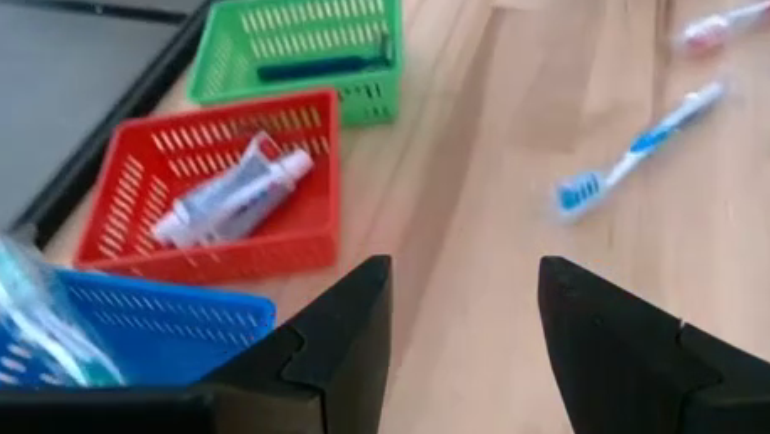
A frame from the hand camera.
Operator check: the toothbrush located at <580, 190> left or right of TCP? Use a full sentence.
The side of the gripper that the toothbrush located at <580, 190> is on is the right.
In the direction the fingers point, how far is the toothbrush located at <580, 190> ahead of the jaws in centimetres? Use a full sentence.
Along the tool axis, the toothbrush located at <580, 190> sits beyond the tool tip by 21.4 centimetres.
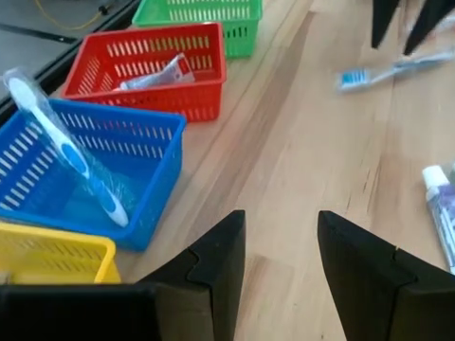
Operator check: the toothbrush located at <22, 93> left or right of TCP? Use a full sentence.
The side of the gripper that the toothbrush located at <22, 93> is on is the left.
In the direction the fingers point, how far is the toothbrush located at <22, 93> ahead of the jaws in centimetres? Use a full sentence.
Along the tool axis, the toothbrush located at <22, 93> sits beyond the tool tip by 16.1 centimetres.
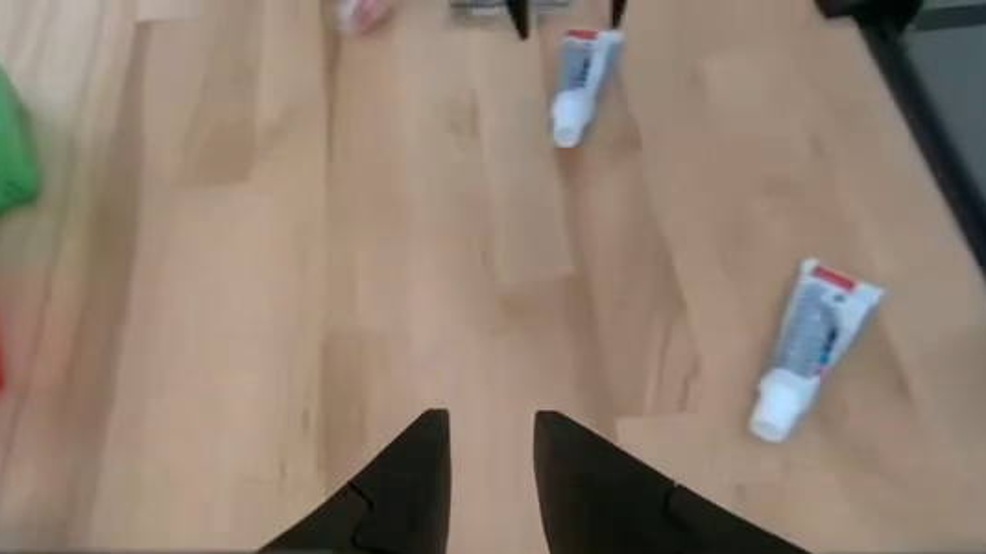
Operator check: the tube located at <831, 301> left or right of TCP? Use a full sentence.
The side of the gripper that the tube located at <831, 301> is on is the right.
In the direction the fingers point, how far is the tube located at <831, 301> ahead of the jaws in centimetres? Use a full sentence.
Along the tool axis, the tube located at <831, 301> sits beyond the tool tip by 18.2 centimetres.
